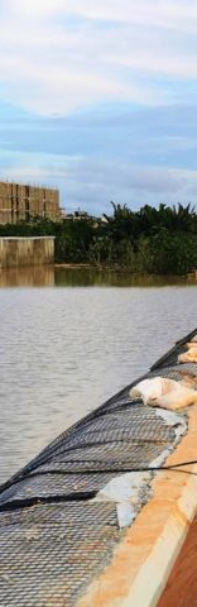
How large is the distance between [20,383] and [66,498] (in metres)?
6.07

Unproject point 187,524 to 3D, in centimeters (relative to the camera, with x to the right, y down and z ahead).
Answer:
(36, 90, 410)

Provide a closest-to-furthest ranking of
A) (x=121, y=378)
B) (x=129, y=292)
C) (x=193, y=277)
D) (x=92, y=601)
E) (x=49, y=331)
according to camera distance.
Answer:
(x=92, y=601) → (x=121, y=378) → (x=49, y=331) → (x=129, y=292) → (x=193, y=277)

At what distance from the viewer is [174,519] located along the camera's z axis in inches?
155

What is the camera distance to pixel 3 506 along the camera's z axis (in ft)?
13.8

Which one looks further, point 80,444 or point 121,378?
point 121,378

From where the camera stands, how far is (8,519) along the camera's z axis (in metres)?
3.94

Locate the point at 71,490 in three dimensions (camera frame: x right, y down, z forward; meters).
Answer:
(-0.12, 0.80, 4.27)

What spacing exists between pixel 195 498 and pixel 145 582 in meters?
1.17

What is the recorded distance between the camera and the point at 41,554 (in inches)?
132

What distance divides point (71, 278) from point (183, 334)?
61.0ft

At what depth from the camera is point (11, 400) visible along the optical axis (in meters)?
9.24

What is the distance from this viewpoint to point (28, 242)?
41.1 m

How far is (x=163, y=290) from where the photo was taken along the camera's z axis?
93.7ft

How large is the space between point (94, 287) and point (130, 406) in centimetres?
2287

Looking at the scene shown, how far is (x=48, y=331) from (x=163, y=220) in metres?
27.8

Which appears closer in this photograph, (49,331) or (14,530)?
(14,530)

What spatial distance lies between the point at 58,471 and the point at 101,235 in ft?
126

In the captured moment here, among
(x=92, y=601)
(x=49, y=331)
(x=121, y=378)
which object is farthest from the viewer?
(x=49, y=331)

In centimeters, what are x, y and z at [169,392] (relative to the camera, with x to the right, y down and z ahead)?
(46, 57, 643)

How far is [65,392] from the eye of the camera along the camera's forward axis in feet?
31.4

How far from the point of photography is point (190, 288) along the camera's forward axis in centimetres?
2954

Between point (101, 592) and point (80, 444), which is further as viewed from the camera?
point (80, 444)
